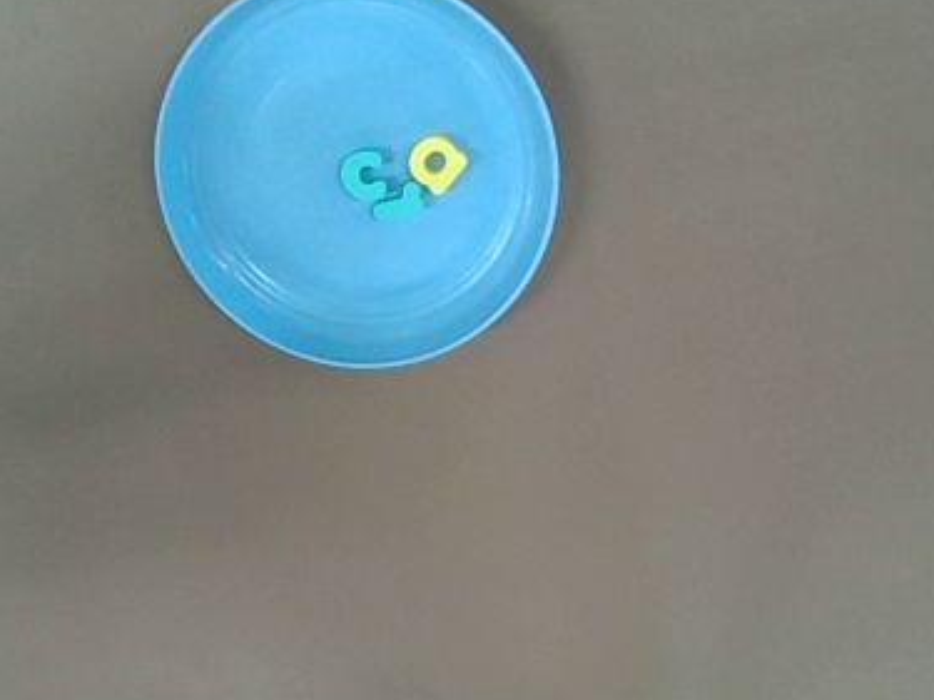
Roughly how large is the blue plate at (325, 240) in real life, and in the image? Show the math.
Physical size ≈ 19.6 cm
Edge pixels: (211, 22), (502, 313)
Size in pixels = √((502 − 211)² + (313 − 22)²) = 412 px
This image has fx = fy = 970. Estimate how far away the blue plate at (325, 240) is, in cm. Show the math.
Depth = focal length × physical size / size in pixels = 970 × 19.6 / 412 = 46.1 cm
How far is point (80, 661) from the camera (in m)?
0.672
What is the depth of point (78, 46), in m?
0.470
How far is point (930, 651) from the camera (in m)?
0.605
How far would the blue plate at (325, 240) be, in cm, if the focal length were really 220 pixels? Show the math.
Depth = focal length × physical size / size in pixels = 220 × 19.6 / 412 = 10.5 cm
